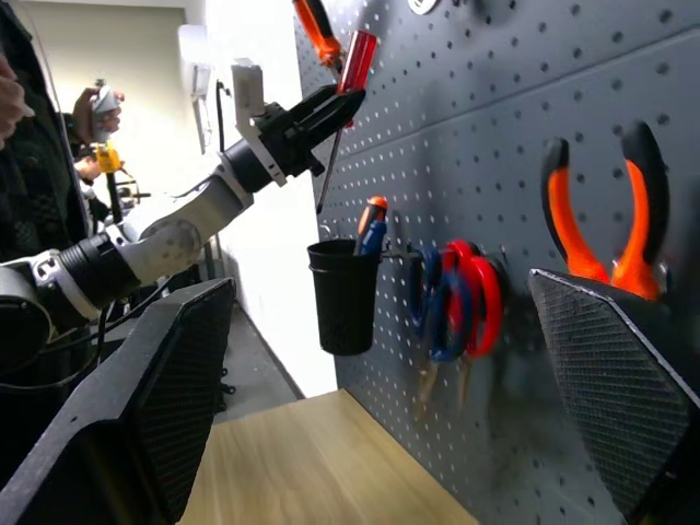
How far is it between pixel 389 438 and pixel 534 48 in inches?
20.24

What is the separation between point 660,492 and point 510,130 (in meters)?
0.279

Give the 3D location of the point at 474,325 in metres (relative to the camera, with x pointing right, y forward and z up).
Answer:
(0.104, 0.341, -0.051)

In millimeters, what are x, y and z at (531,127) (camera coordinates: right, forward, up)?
(125, 285, 89)

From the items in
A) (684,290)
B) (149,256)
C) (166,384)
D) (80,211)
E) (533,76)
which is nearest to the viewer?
(166,384)

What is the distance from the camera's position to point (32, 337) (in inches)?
12.45

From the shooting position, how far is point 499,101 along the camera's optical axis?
30.7 centimetres

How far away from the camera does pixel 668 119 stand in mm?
209

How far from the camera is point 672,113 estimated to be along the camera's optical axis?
20.6 centimetres

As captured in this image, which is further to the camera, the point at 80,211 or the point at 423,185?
the point at 80,211

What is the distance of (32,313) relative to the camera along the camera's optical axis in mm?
314

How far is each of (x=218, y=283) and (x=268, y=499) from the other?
0.509 meters

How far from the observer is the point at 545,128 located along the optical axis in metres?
0.275

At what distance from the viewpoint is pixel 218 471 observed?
58.2cm

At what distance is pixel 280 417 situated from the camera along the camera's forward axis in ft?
2.340

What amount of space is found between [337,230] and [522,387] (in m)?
0.388

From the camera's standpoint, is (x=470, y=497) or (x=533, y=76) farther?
(x=470, y=497)
